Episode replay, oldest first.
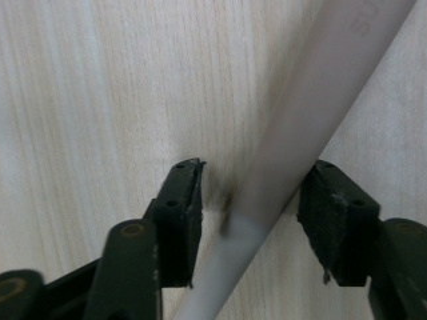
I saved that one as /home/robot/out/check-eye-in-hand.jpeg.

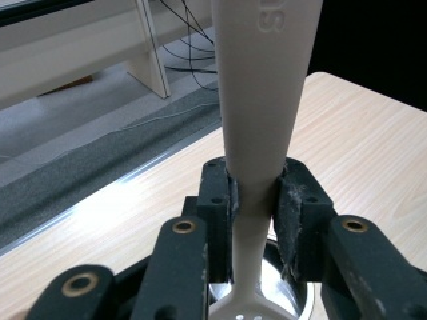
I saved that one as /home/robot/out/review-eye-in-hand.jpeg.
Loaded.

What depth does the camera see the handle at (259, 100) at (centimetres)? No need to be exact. 7 cm
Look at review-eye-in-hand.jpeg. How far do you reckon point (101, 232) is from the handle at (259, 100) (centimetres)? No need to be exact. 44 cm
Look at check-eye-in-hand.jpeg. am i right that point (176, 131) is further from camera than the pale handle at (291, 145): yes
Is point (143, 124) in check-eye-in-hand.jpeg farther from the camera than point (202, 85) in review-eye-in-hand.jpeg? no
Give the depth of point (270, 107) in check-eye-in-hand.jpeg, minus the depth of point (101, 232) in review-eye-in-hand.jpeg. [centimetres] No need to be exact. -33 cm
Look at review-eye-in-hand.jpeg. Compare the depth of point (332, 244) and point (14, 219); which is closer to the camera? point (332, 244)
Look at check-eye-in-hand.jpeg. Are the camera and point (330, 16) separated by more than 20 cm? no
